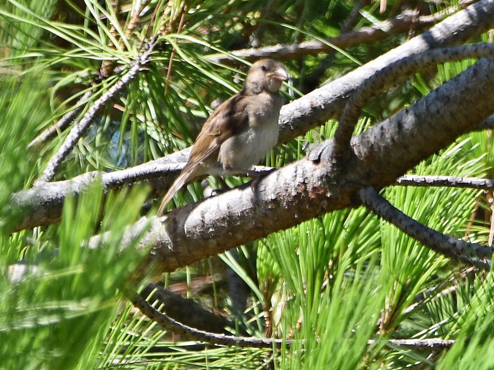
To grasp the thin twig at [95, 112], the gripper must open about 0.7 centimeters.
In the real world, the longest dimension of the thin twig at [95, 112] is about 13.2 centimeters.
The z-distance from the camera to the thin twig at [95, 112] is 83.7 centimeters.
